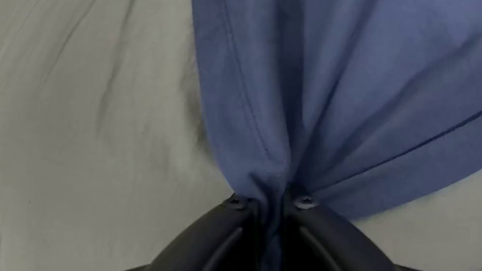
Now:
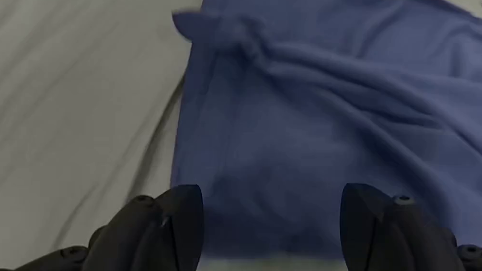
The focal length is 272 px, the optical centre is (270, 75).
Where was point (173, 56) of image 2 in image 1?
out of view
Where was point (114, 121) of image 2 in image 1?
out of view
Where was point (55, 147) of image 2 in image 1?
out of view
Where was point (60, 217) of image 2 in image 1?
out of view
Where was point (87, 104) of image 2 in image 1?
out of view
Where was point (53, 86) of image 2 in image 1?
out of view
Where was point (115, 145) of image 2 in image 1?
out of view
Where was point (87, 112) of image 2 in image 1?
out of view
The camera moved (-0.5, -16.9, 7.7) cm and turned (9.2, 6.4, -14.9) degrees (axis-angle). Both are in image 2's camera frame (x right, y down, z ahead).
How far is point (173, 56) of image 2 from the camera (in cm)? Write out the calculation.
Same point in image 1: out of view, so can't triangulate
Estimated depth ≈ 17.8 cm
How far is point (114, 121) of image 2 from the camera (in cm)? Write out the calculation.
Same point in image 1: out of view, so can't triangulate
Estimated depth ≈ 14.2 cm
